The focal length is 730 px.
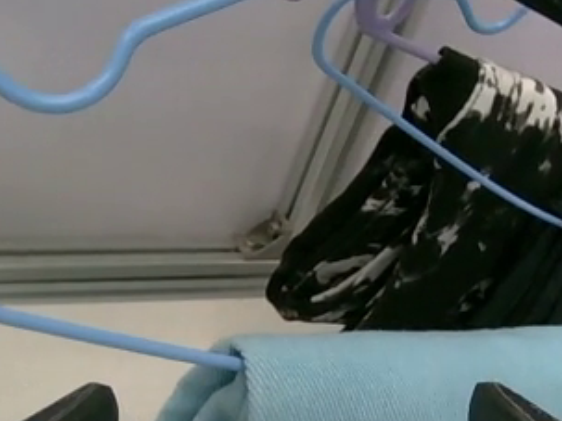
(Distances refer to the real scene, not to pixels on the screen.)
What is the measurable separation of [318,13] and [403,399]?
44.6cm

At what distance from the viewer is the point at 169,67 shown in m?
0.575

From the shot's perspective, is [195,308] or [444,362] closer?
[444,362]

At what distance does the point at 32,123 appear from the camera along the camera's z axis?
560mm

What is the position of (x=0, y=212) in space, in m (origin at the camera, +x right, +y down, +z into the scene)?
(-0.225, 0.003, 0.595)

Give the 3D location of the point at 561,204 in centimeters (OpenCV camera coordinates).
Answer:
(15.0, -0.3, 38.6)

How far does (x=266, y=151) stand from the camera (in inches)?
26.13

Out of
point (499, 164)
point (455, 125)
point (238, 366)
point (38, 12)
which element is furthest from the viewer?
point (38, 12)

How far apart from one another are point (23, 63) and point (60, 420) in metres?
0.456

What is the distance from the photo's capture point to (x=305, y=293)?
48.8 cm

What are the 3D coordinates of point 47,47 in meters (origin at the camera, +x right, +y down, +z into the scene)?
(-0.162, -0.112, 0.527)

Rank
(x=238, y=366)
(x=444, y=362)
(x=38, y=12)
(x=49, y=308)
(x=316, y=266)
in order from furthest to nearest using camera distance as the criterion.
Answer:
(x=49, y=308) → (x=38, y=12) → (x=316, y=266) → (x=444, y=362) → (x=238, y=366)

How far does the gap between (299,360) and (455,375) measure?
52 mm

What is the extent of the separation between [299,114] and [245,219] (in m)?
0.119

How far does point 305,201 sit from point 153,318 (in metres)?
0.185

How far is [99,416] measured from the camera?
0.134 meters

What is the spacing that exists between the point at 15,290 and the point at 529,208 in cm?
40.0

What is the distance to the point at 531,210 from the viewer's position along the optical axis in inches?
14.25

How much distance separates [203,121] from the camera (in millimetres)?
618

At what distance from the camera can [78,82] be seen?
55.3 centimetres

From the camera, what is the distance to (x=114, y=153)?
0.602 meters

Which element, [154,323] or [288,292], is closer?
[288,292]
